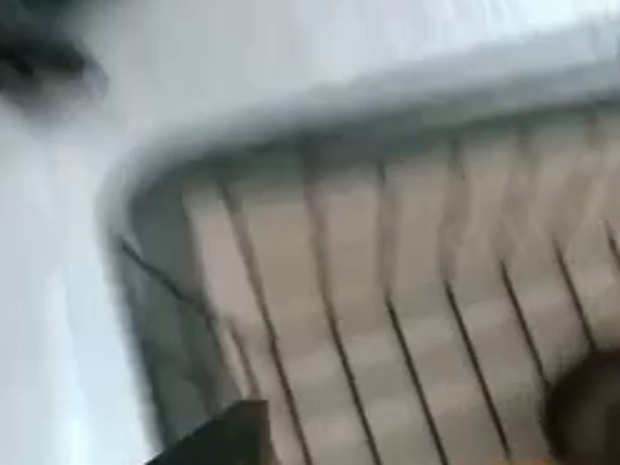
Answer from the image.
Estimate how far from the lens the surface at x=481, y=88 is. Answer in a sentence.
I'd estimate 377 mm.
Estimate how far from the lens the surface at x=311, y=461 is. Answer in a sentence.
I'd estimate 312 mm.
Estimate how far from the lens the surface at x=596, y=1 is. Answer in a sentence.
I'd estimate 396 mm.
